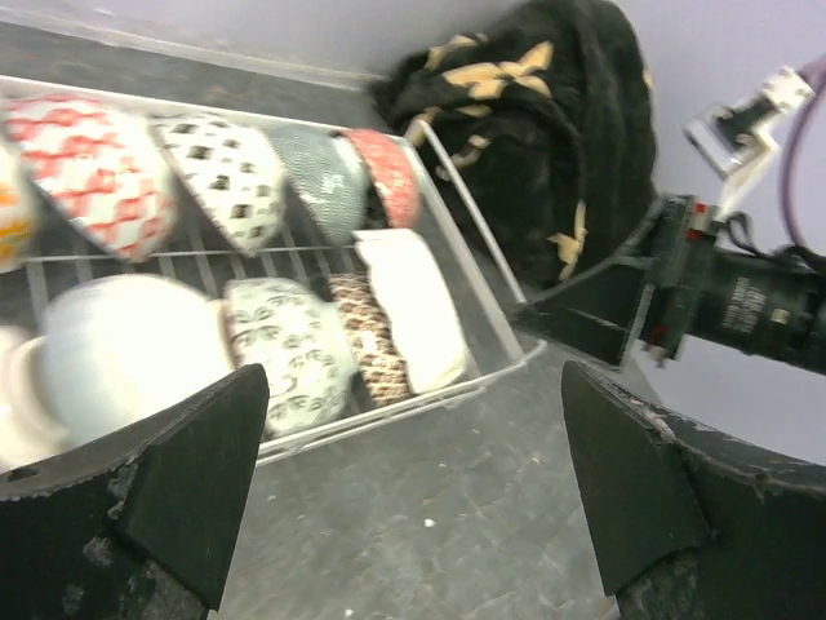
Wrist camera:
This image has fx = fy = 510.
What's the grasp width for the brown flower-patterned bowl @ <382, 367>, in mm? Format: JSON

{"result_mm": 27}

How far away from the viewer does the brown flower-patterned bowl @ <382, 367> sit, in mm? Format: JSON

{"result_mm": 328}

Longest side of the brown flower-patterned bowl @ <382, 367> — how long, in mm? Format: JSON

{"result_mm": 95}

